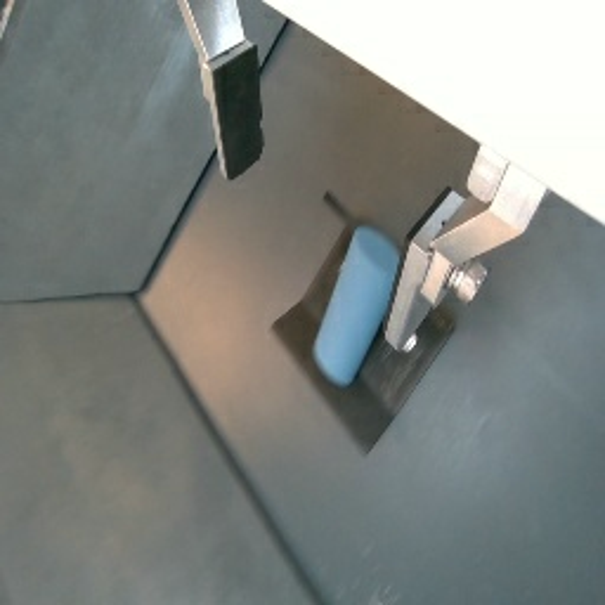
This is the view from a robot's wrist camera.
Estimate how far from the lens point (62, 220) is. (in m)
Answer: 0.417 meters or so.
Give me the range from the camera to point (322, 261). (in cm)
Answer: The camera is 36.5 centimeters from point (322, 261).
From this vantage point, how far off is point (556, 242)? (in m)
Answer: Depth: 0.286 meters.
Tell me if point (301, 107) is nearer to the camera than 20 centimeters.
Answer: Nope
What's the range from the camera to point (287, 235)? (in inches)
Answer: It's about 15.1 inches away.
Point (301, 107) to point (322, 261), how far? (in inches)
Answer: Just about 4.9 inches.
